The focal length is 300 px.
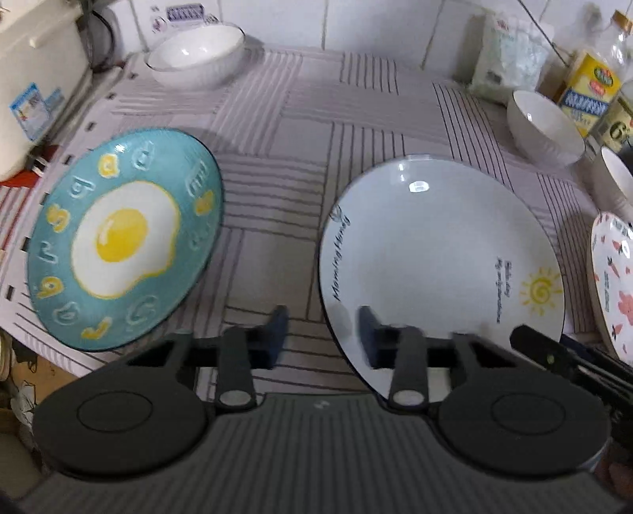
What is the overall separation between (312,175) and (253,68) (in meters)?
0.21

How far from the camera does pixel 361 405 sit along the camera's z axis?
0.205 feet

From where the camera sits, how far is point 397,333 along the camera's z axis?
0.10 metres

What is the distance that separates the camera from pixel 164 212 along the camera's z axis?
0.692 feet

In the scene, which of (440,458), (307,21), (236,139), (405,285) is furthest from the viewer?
(307,21)

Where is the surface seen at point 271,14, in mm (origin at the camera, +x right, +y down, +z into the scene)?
(-72, -356, 306)

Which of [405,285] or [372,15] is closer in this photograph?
[405,285]

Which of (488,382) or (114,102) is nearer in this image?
(488,382)

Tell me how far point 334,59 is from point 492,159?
0.833 ft

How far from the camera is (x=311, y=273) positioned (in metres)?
0.21

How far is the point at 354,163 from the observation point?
25.2cm

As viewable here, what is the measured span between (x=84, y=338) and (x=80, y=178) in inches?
6.28

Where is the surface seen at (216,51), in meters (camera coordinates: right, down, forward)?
(-0.142, -0.284, 0.302)

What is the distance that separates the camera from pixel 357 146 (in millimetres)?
261

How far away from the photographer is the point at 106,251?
0.19 metres

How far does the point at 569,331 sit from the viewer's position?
205 millimetres

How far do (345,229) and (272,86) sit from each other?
229 millimetres

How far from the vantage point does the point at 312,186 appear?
24.2cm

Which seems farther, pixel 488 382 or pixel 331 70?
pixel 331 70

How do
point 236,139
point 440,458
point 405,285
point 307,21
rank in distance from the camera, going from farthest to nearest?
point 307,21, point 236,139, point 405,285, point 440,458

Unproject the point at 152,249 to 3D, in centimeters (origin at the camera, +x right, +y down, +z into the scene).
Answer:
(-12.9, -1.0, 19.7)

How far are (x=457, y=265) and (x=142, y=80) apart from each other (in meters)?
0.46

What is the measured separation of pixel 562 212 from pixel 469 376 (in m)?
0.34
